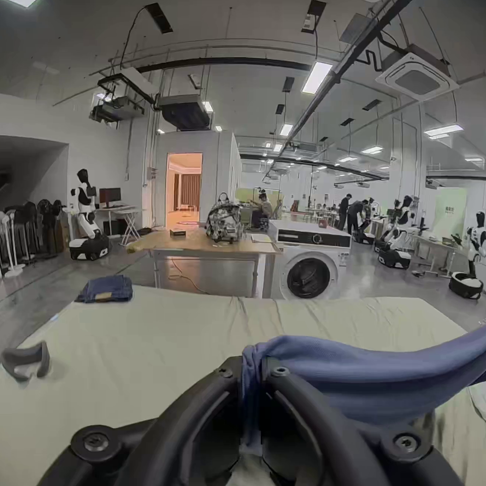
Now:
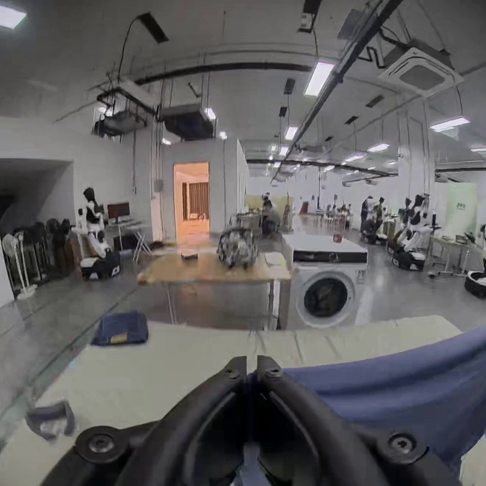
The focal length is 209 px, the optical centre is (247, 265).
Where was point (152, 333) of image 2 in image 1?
[136, 293]
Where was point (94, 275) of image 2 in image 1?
[82, 256]
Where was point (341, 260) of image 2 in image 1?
[324, 242]
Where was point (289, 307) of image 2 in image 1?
[272, 285]
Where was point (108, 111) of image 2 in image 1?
[107, 97]
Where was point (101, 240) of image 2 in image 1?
[91, 221]
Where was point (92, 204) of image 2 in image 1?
[85, 185]
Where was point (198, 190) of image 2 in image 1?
[190, 181]
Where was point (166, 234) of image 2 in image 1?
[155, 221]
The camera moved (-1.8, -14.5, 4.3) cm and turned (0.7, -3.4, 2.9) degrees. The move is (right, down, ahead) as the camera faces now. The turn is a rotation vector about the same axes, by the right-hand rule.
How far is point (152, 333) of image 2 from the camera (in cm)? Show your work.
In image 1: (136, 293)
Lens distortion: too large to triangulate
Estimated depth ≈ 90.5 cm
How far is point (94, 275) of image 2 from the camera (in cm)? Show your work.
In image 1: (82, 256)
Lens distortion: too large to triangulate
Estimated depth ≈ 292.8 cm
